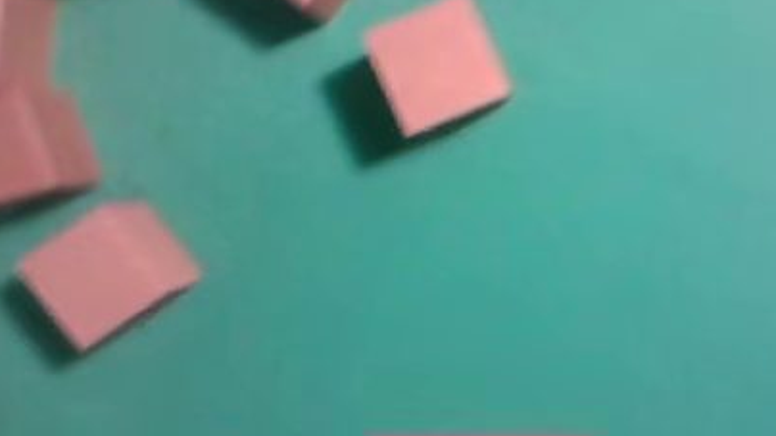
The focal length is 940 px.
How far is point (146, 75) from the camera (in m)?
0.279
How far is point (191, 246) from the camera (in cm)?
28.2
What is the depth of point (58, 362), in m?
0.285
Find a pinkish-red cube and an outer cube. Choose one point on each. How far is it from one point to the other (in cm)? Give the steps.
Pinkish-red cube: pixel (6, 146), depth ≈ 25.1 cm
Outer cube: pixel (112, 264), depth ≈ 25.2 cm
Difference in the image plane ≈ 4.1 cm
Depth difference = 25.2 - 25.1 = 0.1 cm
Total distance = sqrt(difference in the image plane^2 + depth difference^2) = sqrt(4.1^2 + 0.1^2) = 4.1 cm
